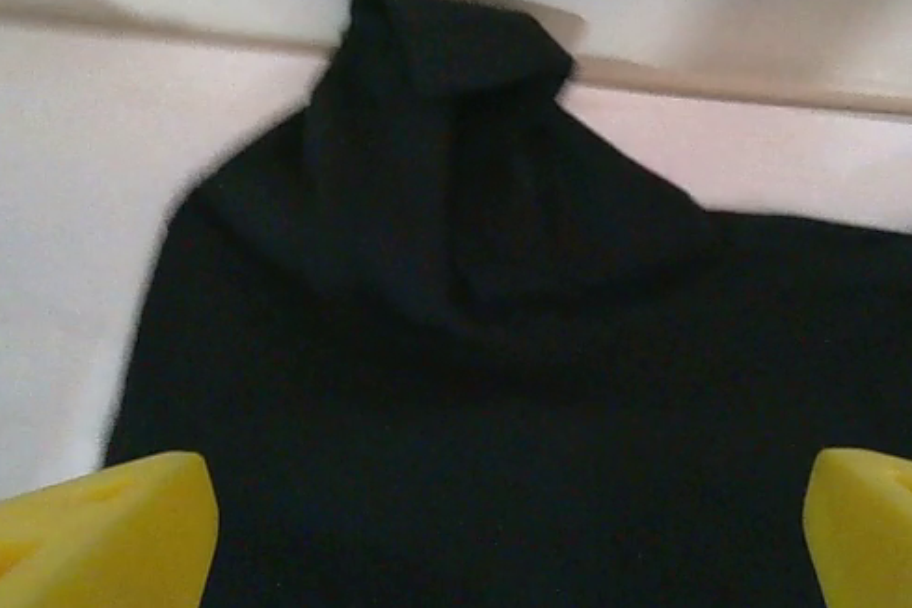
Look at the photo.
**Question:** Approach-axis distance from fingertips to the black cloth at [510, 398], please.
**Answer:** To be level with the black cloth, the gripper must still advance 5.5 inches.

